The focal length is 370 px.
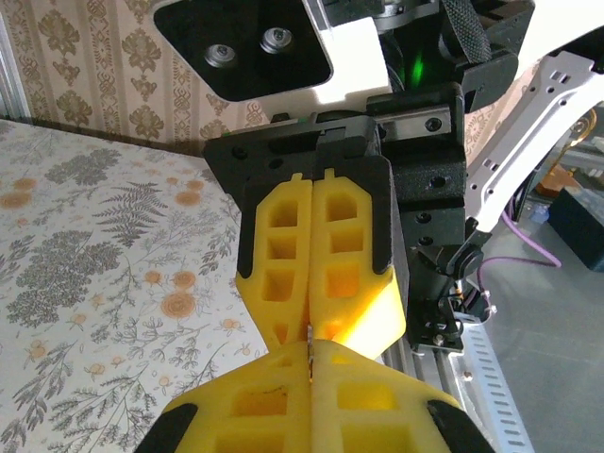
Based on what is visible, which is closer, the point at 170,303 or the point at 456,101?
the point at 456,101

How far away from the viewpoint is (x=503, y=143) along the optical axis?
0.392 metres

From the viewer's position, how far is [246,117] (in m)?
0.710

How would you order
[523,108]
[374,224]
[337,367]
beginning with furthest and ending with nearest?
[523,108]
[374,224]
[337,367]

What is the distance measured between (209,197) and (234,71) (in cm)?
52.2

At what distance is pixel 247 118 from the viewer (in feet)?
2.333

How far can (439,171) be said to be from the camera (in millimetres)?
141

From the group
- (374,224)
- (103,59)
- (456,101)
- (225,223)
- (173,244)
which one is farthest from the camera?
(103,59)

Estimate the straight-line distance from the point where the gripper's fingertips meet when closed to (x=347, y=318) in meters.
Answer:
0.016

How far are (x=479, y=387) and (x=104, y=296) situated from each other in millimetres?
458

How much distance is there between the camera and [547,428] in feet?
1.344

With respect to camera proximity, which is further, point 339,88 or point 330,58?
point 339,88

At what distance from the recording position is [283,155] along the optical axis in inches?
5.65

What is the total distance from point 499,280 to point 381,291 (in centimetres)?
58.0

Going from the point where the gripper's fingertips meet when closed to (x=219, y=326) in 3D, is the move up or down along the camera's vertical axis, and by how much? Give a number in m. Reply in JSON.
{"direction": "down", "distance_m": 0.082}

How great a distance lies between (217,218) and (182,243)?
79 mm

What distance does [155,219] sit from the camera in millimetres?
550

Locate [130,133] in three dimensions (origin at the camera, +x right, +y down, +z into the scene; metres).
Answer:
(-0.358, -0.192, 0.749)

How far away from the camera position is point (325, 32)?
107 millimetres

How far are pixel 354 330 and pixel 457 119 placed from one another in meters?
0.085

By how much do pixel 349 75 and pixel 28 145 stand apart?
707 mm

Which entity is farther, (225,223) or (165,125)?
(165,125)

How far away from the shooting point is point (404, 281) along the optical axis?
0.122 m

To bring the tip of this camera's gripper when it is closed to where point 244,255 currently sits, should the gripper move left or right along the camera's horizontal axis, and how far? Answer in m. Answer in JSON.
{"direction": "left", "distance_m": 0.022}

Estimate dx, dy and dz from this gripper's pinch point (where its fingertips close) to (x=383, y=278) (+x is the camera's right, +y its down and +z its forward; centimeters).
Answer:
(2.0, -2.0, 0.8)

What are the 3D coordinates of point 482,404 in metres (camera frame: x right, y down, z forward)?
(0.203, 0.203, 0.417)

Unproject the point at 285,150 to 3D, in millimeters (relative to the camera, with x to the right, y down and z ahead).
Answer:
(-8, -30, 143)
